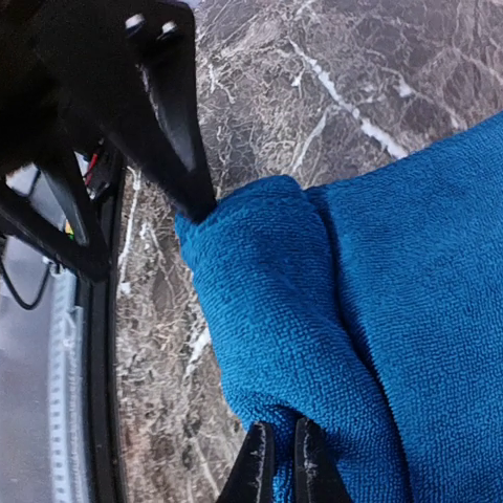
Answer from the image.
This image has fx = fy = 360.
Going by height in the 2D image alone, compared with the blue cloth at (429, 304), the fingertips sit lower.
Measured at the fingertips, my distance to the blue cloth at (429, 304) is 0.06 m.
